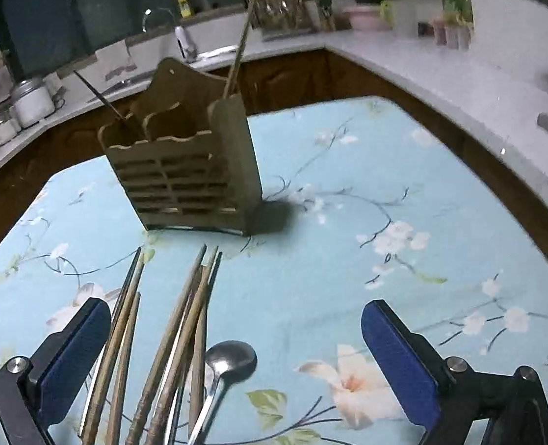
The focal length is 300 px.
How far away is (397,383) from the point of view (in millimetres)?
81

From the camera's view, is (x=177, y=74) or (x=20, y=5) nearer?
(x=177, y=74)

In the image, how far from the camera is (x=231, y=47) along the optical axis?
4.814ft

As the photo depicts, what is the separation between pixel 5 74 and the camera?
1377mm

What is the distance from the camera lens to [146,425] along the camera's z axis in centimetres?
16.5

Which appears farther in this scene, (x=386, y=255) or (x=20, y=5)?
(x=20, y=5)

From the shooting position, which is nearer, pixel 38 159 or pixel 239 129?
pixel 239 129

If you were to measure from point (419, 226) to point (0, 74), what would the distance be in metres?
2.617

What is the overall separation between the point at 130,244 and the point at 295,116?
375mm

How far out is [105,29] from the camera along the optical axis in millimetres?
1475

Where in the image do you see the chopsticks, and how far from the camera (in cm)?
[176,363], 20.1 cm

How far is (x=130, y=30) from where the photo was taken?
4.922 feet

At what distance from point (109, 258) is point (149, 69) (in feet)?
5.443

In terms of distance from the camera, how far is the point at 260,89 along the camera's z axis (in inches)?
47.05

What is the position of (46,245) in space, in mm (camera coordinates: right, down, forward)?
(-341, 38, 363)

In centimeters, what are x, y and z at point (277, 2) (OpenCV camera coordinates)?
(5.8, -110.1, 123.3)

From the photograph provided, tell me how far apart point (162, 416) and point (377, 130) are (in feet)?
1.507

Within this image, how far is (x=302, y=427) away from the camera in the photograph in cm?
15.7
